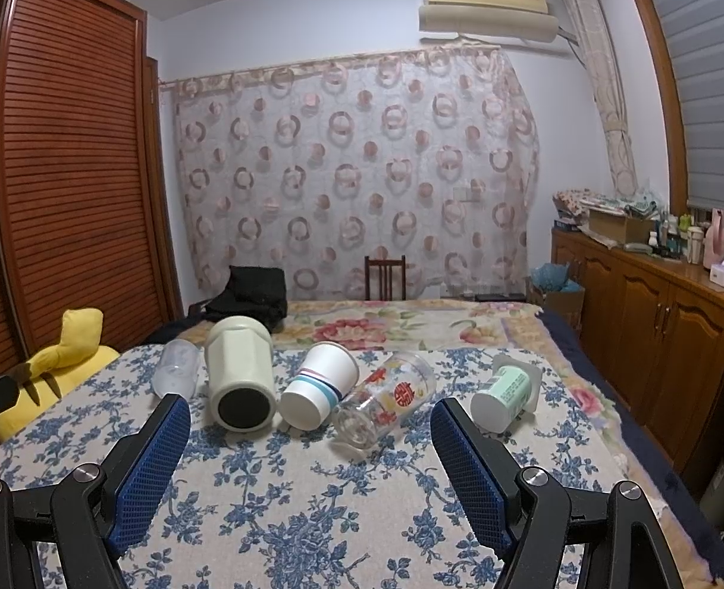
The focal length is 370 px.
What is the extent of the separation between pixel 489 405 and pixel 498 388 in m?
0.02

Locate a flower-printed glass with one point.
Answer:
(383, 401)

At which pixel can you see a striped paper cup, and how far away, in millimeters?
[319, 395], 350 millimeters

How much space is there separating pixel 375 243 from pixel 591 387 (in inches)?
61.80

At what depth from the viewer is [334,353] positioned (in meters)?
0.40

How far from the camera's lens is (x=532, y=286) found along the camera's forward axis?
1914 mm

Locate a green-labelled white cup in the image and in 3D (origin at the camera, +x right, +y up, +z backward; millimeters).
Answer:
(505, 392), at (143, -94, -333)

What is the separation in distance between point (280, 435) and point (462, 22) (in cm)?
230.8

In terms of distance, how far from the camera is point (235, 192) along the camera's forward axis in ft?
7.05

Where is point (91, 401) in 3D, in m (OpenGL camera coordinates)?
(-0.363, -0.147, -0.382)

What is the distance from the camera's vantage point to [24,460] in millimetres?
245

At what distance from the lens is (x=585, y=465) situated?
27.3 cm

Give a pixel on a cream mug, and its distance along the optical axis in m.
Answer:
[241,377], 0.338 m

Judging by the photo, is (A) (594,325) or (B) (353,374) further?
(A) (594,325)

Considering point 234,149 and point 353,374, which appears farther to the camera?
point 234,149

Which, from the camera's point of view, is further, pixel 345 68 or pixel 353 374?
pixel 345 68

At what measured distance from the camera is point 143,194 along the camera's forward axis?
3.972 ft

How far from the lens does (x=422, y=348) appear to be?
3.794ft

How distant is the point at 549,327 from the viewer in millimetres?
1221

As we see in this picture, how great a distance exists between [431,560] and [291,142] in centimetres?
220.9

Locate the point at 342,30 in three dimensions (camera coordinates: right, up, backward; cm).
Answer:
(-6.0, 164.1, -184.8)

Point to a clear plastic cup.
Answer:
(176,368)
